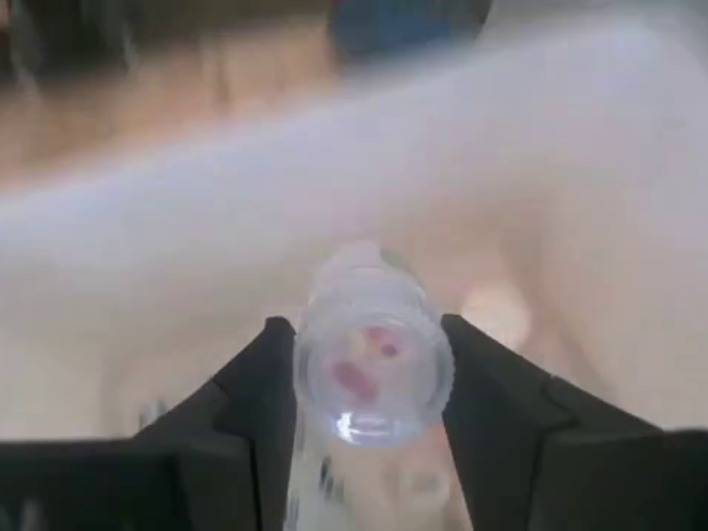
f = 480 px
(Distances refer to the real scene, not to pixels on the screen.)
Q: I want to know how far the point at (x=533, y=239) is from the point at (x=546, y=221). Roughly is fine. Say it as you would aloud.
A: nineteen millimetres
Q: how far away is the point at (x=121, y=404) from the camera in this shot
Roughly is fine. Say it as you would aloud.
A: three hundred twenty-four millimetres
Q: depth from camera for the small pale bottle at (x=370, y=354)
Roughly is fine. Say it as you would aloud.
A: eighty-nine millimetres
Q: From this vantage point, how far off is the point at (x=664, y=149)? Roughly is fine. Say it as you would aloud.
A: two hundred sixty-three millimetres
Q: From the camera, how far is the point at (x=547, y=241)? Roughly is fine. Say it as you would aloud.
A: three hundred fifty-six millimetres
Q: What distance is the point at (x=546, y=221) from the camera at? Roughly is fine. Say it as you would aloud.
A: three hundred forty-five millimetres
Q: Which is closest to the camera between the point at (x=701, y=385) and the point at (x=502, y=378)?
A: the point at (x=502, y=378)
